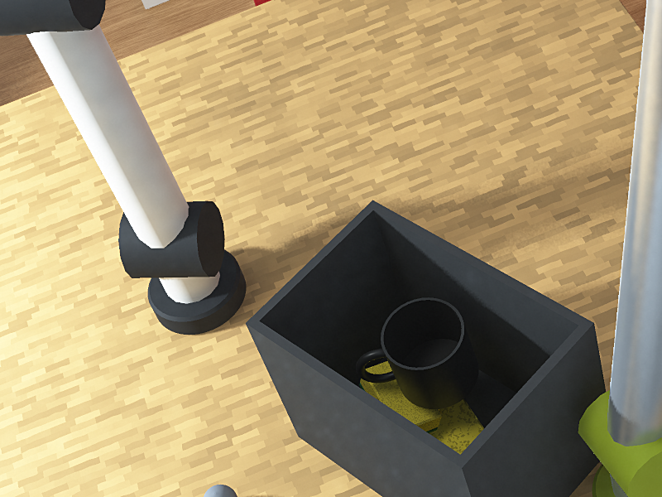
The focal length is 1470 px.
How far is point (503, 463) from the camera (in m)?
1.415
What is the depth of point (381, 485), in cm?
158.9
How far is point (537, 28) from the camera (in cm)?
203.7
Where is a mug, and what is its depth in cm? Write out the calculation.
Pixel: (424, 345)
Opposite edges: (382, 330), (478, 376)
Span in the image = sqrt((478 - 382)^2 + (376 - 330)^2) = 106 px
Physical span ≈ 11.6 cm
Depth = focal length * physical span / span in the image = 1470 * 11.6 / 106 = 160.9 cm
